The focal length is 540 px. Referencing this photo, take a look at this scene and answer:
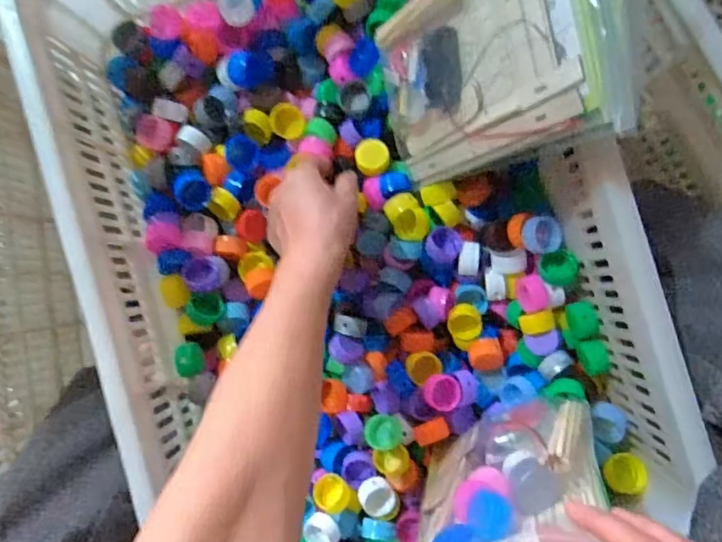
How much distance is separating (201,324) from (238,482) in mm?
266

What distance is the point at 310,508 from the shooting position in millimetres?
517

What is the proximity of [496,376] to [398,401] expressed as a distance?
9.9cm

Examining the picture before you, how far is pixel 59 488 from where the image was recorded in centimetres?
46.6

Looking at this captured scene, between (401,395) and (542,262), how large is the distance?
18.3 cm

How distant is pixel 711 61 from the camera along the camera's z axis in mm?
389

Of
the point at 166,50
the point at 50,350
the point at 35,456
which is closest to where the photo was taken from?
the point at 35,456

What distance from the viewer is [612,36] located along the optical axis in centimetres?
32.5

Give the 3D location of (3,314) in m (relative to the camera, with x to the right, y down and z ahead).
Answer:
(-0.385, 0.047, 0.587)

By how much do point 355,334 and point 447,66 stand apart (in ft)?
0.831

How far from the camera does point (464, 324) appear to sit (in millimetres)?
531

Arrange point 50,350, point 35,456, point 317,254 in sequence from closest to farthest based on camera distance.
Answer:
1. point 317,254
2. point 35,456
3. point 50,350

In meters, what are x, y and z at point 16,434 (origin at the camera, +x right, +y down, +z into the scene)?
(-0.361, 0.171, 0.571)

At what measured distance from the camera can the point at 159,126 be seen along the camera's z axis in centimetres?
54.1

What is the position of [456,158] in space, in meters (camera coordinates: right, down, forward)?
(0.084, -0.099, 0.482)

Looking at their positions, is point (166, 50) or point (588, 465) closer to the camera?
point (588, 465)

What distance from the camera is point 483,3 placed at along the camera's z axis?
40.7 cm

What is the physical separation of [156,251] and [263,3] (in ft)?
0.871

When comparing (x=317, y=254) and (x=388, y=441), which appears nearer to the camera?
(x=317, y=254)

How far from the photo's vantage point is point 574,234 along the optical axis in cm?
47.1

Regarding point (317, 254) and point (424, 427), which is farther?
point (424, 427)

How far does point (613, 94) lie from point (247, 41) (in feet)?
1.199

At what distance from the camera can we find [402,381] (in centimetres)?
52.3
